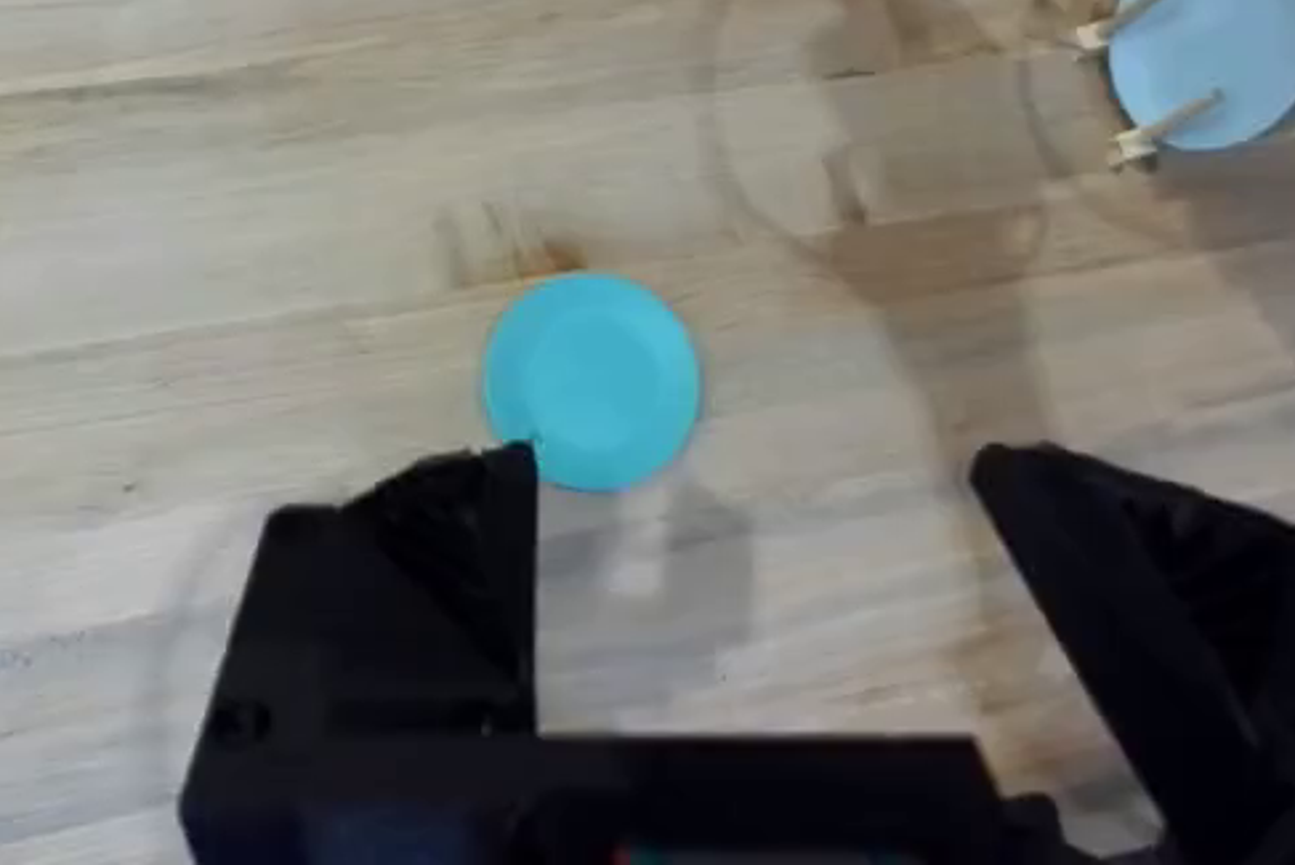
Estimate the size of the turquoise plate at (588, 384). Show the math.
Actual size ≈ 11.6 cm
Edge pixels: (482, 381), (700, 381)
Apparent size = 700 − 482 = 218 px
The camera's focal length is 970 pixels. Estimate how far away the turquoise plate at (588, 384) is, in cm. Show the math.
Depth = focal length × actual size / apparent size = 970 × 11.6 / 218 = 51.6 cm
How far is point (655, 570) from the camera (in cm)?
50.7
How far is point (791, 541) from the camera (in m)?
0.518
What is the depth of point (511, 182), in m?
0.527
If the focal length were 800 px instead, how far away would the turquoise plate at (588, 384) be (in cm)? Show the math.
Depth = focal length × actual size / apparent size = 800 × 11.6 / 218 = 42.6 cm
